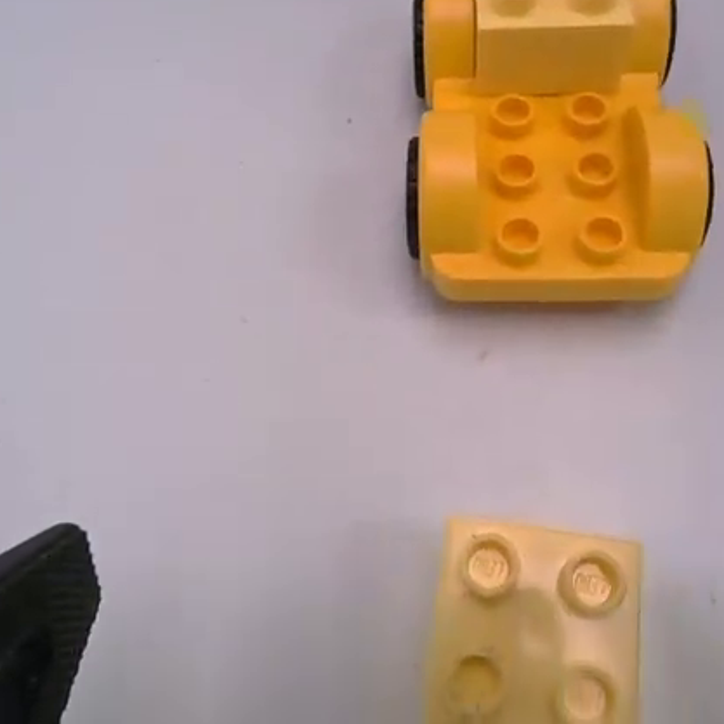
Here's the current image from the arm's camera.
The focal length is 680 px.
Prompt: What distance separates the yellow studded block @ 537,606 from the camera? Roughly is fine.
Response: 0.11 m

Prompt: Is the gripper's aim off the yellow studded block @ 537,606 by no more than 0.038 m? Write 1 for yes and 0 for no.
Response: 1

